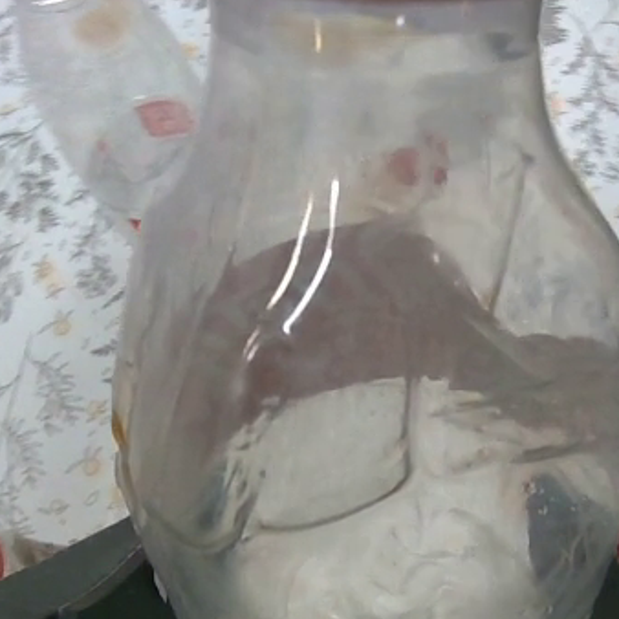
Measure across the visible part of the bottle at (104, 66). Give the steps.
True size ≈ 5.6 cm
Edges: (37, 105), (169, 30)
Size in pixels = √((169 - 37)² + (105 - 30)²) = 152 px
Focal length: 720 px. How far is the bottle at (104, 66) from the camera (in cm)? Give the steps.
Distance from the camera = focal length × true size / size in pixels = 720 × 5.6 / 152 = 26.5 cm
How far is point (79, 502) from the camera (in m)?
0.383
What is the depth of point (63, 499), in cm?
38.4
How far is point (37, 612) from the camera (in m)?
0.075
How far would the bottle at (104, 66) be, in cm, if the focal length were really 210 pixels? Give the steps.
Distance from the camera = focal length × true size / size in pixels = 210 × 5.6 / 152 = 7.7 cm
